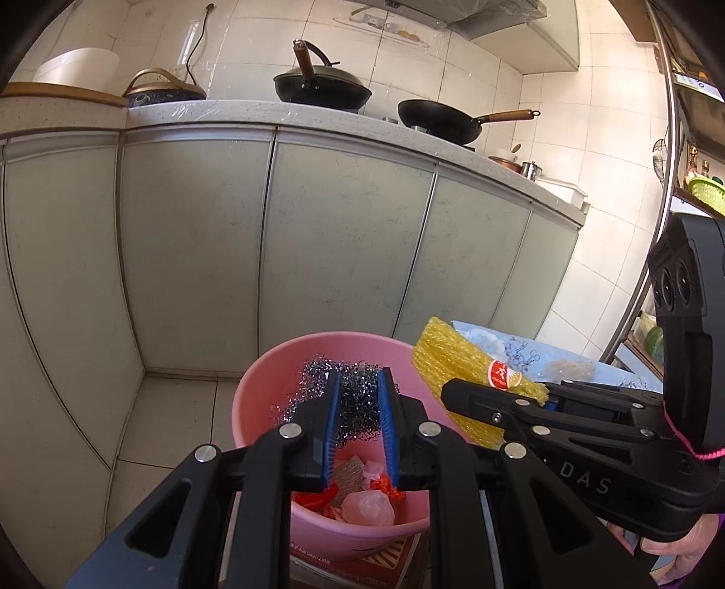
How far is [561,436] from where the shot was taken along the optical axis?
0.069m

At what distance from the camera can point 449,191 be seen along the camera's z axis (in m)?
0.658

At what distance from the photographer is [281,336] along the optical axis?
74.1cm

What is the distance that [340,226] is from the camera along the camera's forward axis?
0.634 meters

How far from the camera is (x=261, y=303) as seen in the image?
2.216 feet

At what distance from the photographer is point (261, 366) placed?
0.240m

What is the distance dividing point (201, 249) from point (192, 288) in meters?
0.105

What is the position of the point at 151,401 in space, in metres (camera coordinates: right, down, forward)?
(-0.611, 0.274, 0.614)

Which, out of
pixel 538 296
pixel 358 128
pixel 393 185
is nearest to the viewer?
pixel 358 128

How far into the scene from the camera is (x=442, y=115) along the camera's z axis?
2.325 ft

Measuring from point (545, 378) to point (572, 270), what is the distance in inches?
36.49

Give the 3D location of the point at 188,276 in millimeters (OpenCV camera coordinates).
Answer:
(-413, -76, 580)

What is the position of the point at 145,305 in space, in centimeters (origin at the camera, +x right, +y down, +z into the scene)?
(-56.0, -0.7, 57.3)

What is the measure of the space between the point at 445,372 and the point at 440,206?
0.628 meters

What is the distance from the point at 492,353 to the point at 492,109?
4.596 feet

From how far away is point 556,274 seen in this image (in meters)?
0.950

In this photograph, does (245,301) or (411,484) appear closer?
(411,484)

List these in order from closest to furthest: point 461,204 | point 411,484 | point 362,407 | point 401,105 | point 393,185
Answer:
point 411,484
point 362,407
point 393,185
point 461,204
point 401,105

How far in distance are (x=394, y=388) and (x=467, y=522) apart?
6.2 centimetres

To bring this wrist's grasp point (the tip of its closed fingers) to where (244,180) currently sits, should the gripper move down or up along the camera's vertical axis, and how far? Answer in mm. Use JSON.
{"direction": "up", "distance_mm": 307}

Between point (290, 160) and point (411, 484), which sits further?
point (290, 160)

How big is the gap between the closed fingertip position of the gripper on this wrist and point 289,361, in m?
0.164

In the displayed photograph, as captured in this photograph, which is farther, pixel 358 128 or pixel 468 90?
pixel 468 90

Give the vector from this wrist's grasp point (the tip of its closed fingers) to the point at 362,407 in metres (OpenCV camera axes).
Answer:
(0.001, 0.014, 0.002)

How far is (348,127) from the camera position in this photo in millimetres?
507

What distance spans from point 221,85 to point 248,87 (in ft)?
0.395

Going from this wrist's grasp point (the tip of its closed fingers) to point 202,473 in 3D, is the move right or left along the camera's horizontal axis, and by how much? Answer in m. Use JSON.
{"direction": "left", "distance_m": 0.041}
